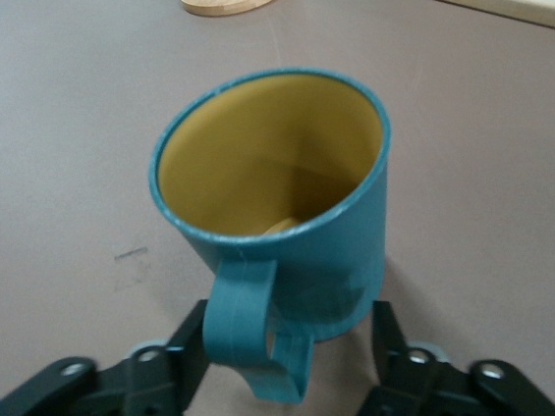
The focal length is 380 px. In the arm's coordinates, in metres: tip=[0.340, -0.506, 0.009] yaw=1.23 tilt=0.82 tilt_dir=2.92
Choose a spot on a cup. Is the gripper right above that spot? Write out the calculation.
Cup: at (267, 174)
Going straight down, the gripper lands at: (293, 331)
Error right in the image ~ -0.011 m
Error up in the image ~ 0.072 m
Image right, in the arm's axes = (cos(yaw), sin(yaw)) = (cos(1.23), sin(1.23)) = (0.334, 0.942)
Image up, in the arm's axes = (-sin(yaw), cos(yaw)) = (-0.942, 0.334)
Move = error right * image right + error up * image up = -0.011 * (0.334, 0.942) + 0.072 * (-0.942, 0.334) = (-0.071, 0.014) m
New position = tip + move = (0.340, -0.506) + (-0.071, 0.014) = (0.269, -0.492) m
Distance to move = sqrt((-0.071)**2 + 0.014**2) = 0.072 m
Lined up (within 0.02 m)? 0.072 >= 0.02, so no
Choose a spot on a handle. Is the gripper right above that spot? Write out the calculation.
Handle: at (237, 311)
Going straight down, the gripper lands at: (293, 331)
Error right in the image ~ -0.002 m
Error up in the image ~ -0.020 m (measured in the arm's xy plane; from this camera angle, the point appears above the landing spot)
Image right, in the arm's axes = (cos(yaw), sin(yaw)) = (cos(1.23), sin(1.23)) = (0.334, 0.942)
Image up, in the arm's axes = (-sin(yaw), cos(yaw)) = (-0.942, 0.334)
Move = error right * image right + error up * image up = -0.002 * (0.334, 0.942) + (-0.020) * (-0.942, 0.334) = (0.018, -0.009) m
New position = tip + move = (0.340, -0.506) + (0.018, -0.009) = (0.358, -0.515) m
Distance to move = sqrt(0.018**2 + (-0.009)**2) = 0.02012 m
Lined up (within 0.02 m)? 0.02012 >= 0.02, so no
